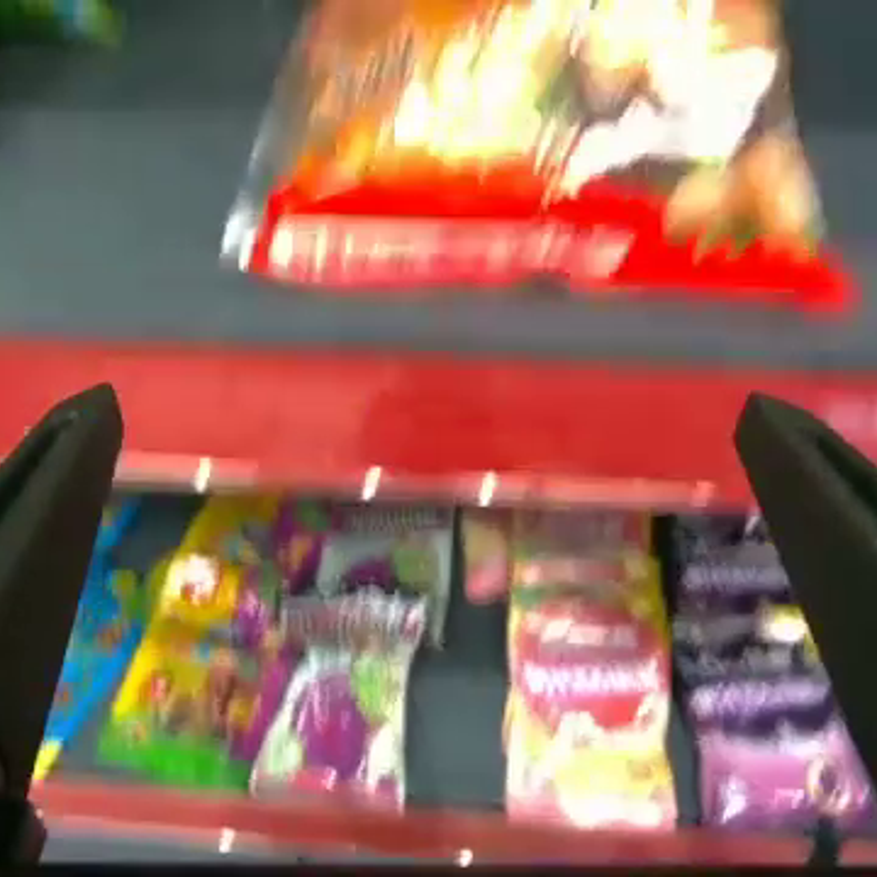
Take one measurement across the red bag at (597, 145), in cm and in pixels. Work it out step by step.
Actual size ≈ 15.7 cm
Edges: (261, 132), (804, 153)
Size in the image = √((804 − 261)² + (153 − 132)²) = 543 px
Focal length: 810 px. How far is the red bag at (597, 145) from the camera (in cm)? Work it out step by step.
Depth = focal length × actual size ÷ size in the image = 810 × 15.7 ÷ 543 = 23.4 cm
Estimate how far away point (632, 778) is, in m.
0.543
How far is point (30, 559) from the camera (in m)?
0.095
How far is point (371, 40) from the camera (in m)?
0.235
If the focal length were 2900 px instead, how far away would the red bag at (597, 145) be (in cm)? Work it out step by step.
Depth = focal length × actual size ÷ size in the image = 2900 × 15.7 ÷ 543 = 83.8 cm
